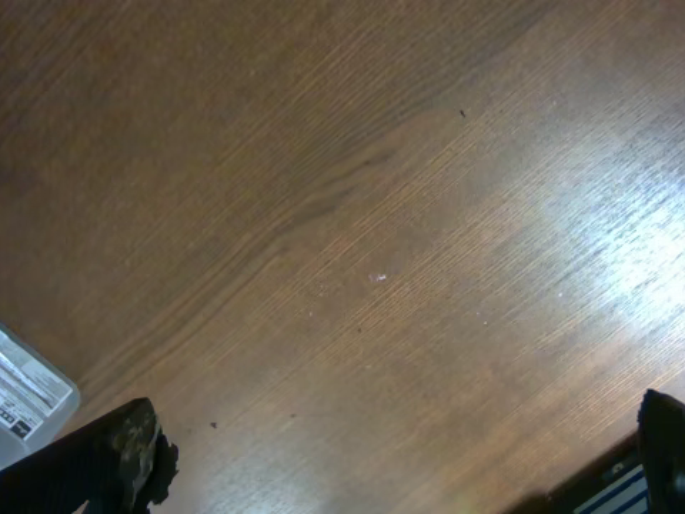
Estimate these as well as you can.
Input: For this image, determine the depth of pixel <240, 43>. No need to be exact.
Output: 28 cm
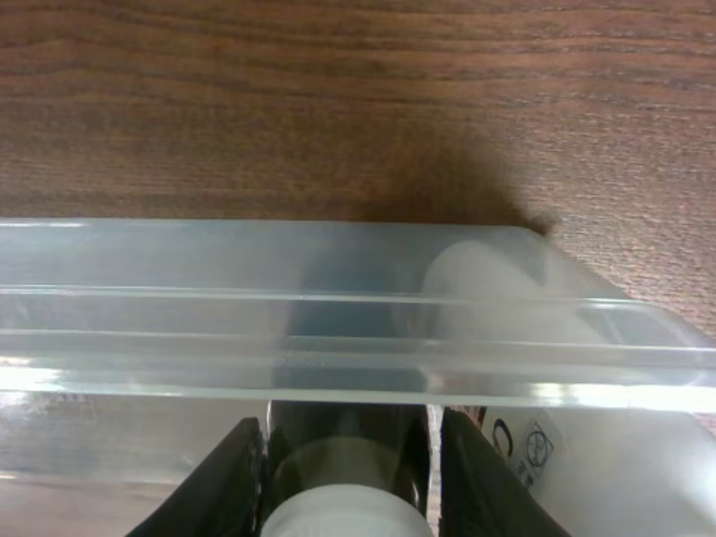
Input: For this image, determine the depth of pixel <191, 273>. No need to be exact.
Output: 16 cm
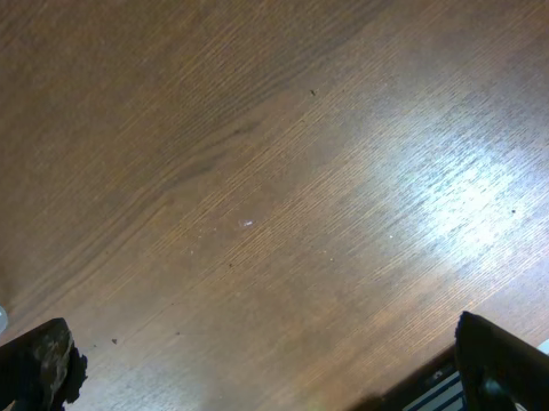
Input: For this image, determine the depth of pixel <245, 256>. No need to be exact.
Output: 34 cm
